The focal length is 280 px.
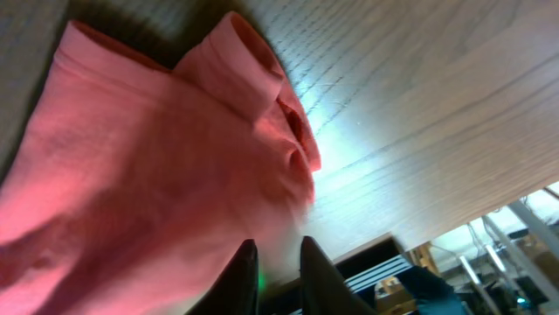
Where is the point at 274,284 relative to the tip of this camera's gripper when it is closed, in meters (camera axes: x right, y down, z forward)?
(-0.002, 0.125, 0.257)

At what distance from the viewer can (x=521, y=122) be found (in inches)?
9.11

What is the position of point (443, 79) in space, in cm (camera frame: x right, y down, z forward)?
(10.7, -4.9, 18.1)

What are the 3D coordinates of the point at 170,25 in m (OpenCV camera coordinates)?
(-0.047, -0.058, 0.125)

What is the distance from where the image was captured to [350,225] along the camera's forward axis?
292 mm

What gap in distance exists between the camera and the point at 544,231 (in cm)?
120.6

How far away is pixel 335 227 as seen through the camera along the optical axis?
0.289m

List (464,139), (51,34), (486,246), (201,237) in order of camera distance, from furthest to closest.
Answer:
(486,246) → (464,139) → (201,237) → (51,34)

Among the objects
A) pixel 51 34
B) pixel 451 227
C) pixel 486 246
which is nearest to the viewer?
pixel 51 34

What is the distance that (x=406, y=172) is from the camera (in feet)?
0.810

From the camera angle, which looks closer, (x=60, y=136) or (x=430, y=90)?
(x=60, y=136)

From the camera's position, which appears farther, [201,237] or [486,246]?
[486,246]

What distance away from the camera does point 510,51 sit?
0.579 ft

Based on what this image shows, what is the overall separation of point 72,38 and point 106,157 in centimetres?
6.6

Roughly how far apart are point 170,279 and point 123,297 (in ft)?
0.129

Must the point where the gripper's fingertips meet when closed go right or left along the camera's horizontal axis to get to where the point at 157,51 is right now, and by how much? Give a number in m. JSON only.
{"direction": "left", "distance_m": 0.056}

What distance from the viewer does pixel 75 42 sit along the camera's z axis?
115 millimetres

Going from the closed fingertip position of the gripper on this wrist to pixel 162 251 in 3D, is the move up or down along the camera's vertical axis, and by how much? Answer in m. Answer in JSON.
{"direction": "down", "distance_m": 0.034}

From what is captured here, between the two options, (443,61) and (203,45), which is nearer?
(203,45)

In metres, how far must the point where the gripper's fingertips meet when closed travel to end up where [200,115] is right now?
0.091

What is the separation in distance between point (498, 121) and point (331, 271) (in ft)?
0.762

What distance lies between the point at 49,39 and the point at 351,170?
0.199 meters

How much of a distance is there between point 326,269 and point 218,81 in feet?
0.349

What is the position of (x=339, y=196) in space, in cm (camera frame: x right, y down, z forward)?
(5.5, 3.5, 25.0)

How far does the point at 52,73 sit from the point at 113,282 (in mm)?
157

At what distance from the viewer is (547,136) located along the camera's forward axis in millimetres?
253

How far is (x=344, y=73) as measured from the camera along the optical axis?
16.2 cm
